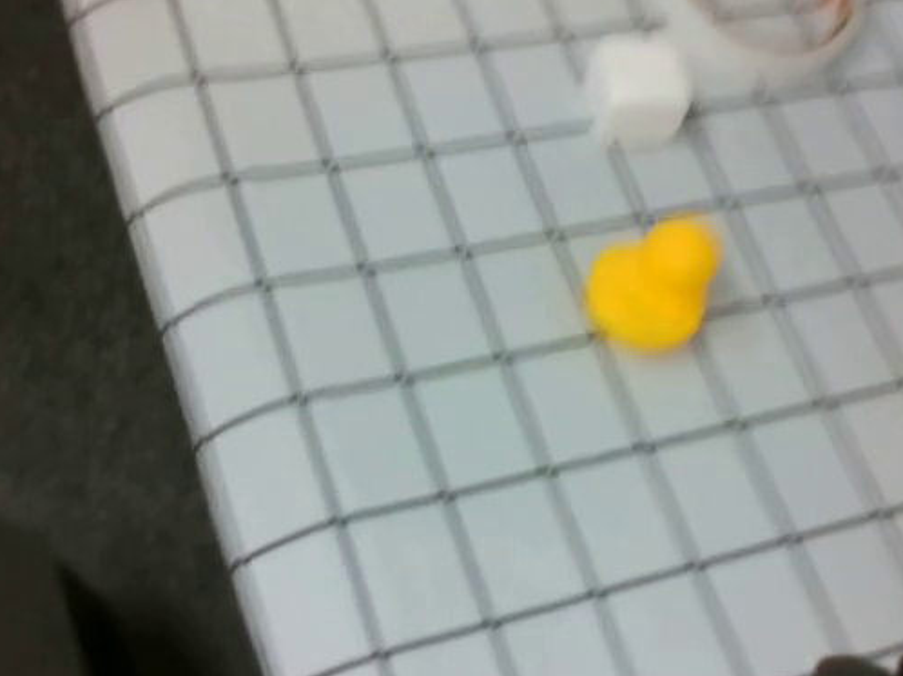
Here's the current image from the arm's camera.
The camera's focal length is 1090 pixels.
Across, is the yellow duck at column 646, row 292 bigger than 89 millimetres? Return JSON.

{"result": false}

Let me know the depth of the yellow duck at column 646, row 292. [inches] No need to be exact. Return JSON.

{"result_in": 16}

